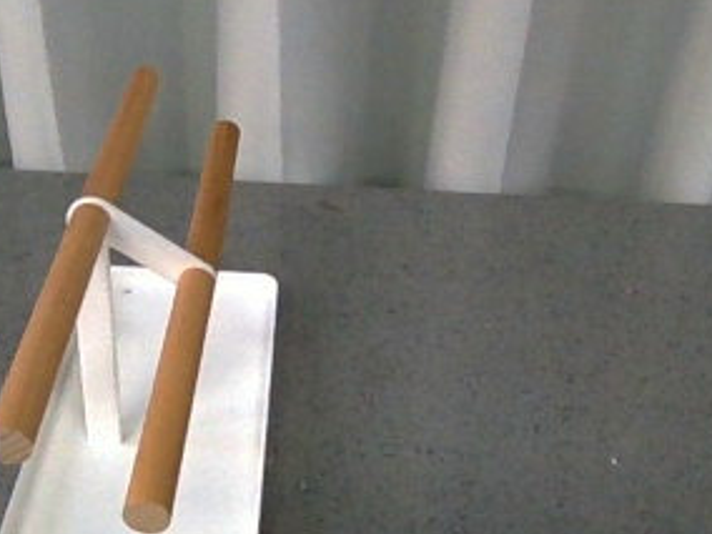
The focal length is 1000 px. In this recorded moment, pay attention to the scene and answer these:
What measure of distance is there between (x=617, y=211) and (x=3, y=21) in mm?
419

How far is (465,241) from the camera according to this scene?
639 millimetres

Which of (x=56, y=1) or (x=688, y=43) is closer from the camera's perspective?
(x=56, y=1)

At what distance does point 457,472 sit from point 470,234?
20.6 centimetres

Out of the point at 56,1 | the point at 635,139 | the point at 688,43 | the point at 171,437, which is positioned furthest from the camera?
the point at 635,139

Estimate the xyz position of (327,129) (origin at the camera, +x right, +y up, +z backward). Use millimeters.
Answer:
(-20, 93, -670)

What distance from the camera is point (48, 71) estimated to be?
61.6 cm

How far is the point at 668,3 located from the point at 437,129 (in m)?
0.168

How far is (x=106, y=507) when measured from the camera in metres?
0.445

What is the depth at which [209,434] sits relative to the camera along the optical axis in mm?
485

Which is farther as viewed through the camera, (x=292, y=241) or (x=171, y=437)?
(x=292, y=241)

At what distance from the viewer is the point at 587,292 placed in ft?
1.983

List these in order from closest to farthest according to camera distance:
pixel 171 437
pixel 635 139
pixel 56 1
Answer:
pixel 171 437
pixel 56 1
pixel 635 139

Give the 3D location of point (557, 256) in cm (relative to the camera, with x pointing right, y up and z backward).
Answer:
(12.5, 0.7, -63.2)

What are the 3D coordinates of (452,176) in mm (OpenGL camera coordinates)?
(66, 63, -693)

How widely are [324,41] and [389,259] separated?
14.4 centimetres

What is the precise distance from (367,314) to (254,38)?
7.44 inches

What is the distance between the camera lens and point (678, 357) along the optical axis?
56.0cm

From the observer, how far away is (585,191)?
0.733m

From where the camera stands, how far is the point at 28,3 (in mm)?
588

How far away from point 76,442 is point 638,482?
0.868 ft

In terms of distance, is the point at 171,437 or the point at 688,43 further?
the point at 688,43

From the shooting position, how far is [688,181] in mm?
702
